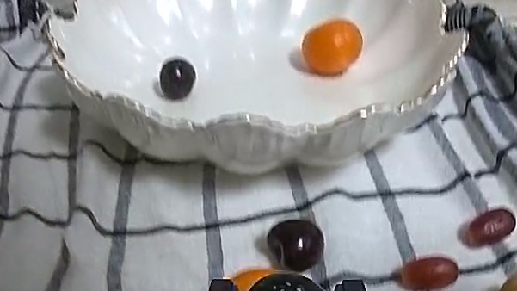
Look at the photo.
Operator: If I tell you to grab whichever is farther left in the image, which do you take, the dark berry or the orange kumquat?
Robot: The dark berry
Operator: Which of the dark berry or the dark cherry near column 293, row 244 survives longer if the picture is cropped downward from its top?
Robot: The dark cherry
Operator: If depth keying removed only the more distant of the dark cherry near column 293, row 244 and the orange kumquat, would the orange kumquat disappear from the picture?
Robot: Yes
Operator: If an object sitting exactly at the photo's centre swapped places with the dark berry, which way would that object move, left or right?
Robot: Left
Operator: Suppose the dark cherry near column 293, row 244 and the orange kumquat were aligned directly in front of the lens, one behind the other. Which would hide the other, the orange kumquat or the dark cherry near column 293, row 244?
Robot: The dark cherry
